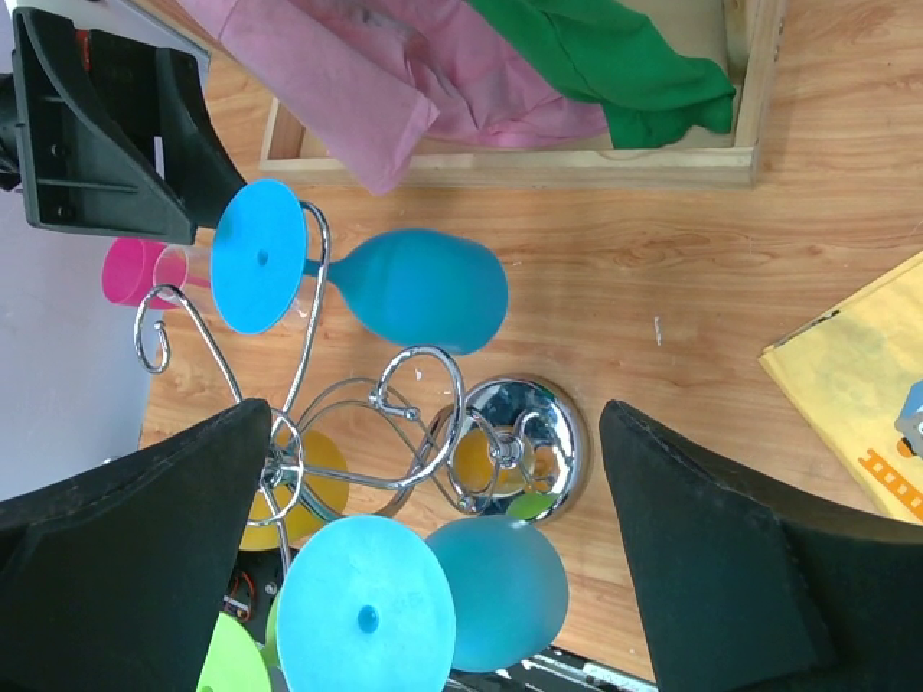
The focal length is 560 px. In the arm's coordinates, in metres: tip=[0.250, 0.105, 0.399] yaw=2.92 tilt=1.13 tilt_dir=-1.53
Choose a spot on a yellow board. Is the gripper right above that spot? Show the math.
Yellow board: pixel (847, 368)
Going straight down, the gripper lands at: (666, 440)
Error right in the picture ≈ 0.135 m
Error up in the picture ≈ 0.050 m
Picture right, in the arm's axes = (cos(yaw), sin(yaw)) = (cos(2.92), sin(2.92)) = (-0.976, 0.220)
Picture up, in the arm's axes = (-sin(yaw), cos(yaw)) = (-0.220, -0.976)
Move = error right × picture right + error up × picture up = 0.135 × (-0.976, 0.220) + 0.050 × (-0.220, -0.976) = (-0.143, -0.019) m
Target = tip + move = (0.250, 0.105) + (-0.143, -0.019) = (0.107, 0.086) m
Distance to move = √((-0.143)² + (-0.019)²) = 0.144 m
Lined up (within 0.02 m)? 0.144 ≥ 0.02, so no
